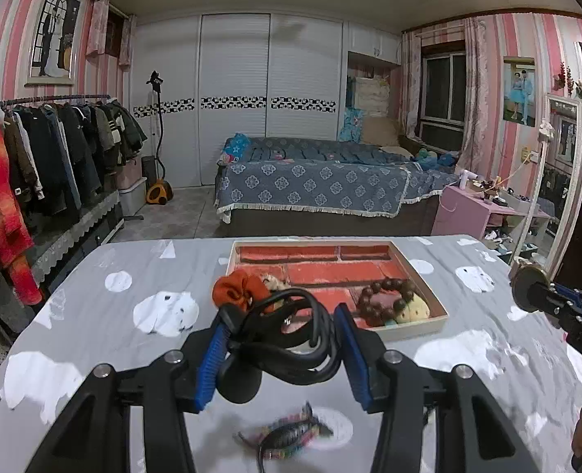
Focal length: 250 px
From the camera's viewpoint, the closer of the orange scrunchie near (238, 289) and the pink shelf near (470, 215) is the orange scrunchie.
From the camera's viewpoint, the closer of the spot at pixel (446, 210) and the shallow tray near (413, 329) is the shallow tray near (413, 329).
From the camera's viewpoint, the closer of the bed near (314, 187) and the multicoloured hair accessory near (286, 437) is the multicoloured hair accessory.
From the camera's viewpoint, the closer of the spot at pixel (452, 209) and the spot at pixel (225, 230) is the spot at pixel (452, 209).
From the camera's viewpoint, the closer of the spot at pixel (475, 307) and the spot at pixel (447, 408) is the spot at pixel (447, 408).
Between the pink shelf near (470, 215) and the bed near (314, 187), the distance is 1.2 m.
